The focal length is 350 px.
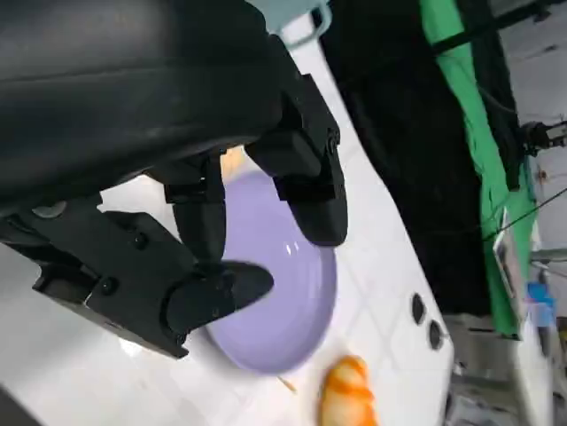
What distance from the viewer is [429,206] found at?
2.857ft

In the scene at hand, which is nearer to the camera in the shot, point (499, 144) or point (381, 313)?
point (381, 313)

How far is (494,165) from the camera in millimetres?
868

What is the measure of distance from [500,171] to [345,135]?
0.595 metres

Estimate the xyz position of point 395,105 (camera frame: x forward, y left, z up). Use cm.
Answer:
(77.9, -24.0, 24.5)

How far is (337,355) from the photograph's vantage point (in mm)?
439

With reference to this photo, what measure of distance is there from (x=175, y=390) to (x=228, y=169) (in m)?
0.200

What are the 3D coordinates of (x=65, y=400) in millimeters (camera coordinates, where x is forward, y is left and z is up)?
(215, 139, -117)

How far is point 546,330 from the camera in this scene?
1342 millimetres

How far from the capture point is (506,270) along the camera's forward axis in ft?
2.840

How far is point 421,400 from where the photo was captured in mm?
600

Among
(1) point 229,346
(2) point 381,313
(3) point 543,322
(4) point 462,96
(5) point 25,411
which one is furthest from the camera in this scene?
(3) point 543,322

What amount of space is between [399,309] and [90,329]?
1.598 feet

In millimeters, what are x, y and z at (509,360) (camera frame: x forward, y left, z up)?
(1045, -671, -445)

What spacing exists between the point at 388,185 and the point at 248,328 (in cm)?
65.4

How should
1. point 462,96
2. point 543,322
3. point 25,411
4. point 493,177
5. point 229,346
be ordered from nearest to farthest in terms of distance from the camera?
point 25,411, point 229,346, point 462,96, point 493,177, point 543,322

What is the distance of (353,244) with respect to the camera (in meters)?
0.512

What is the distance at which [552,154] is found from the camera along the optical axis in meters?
1.481

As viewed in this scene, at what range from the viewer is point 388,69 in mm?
751

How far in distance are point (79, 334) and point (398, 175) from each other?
2.543 feet

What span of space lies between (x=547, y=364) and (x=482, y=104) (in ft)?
3.840

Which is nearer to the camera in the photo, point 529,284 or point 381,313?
point 381,313

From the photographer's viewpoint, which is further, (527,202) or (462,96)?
(527,202)
